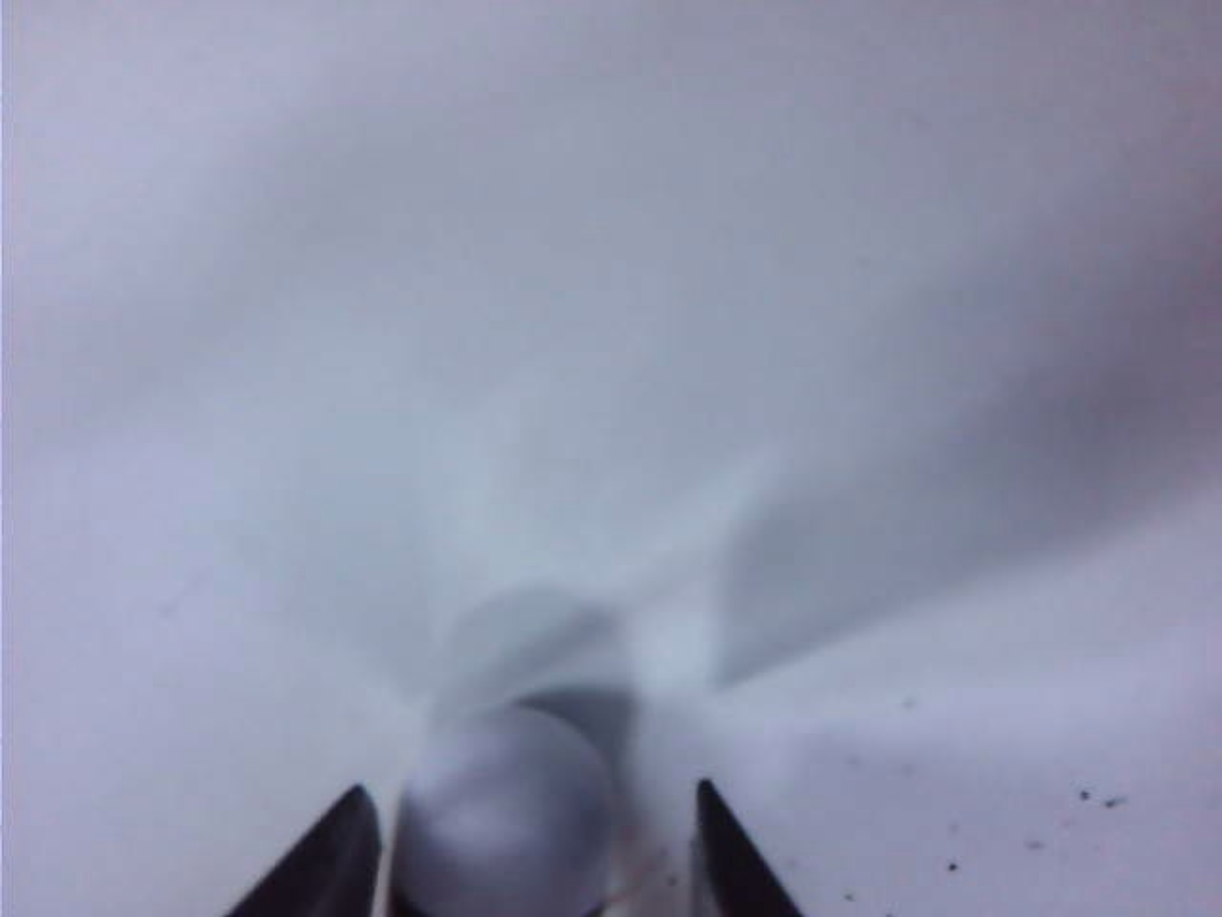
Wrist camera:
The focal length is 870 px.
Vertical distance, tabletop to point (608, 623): 0 centimeters
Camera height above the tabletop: 10 centimeters
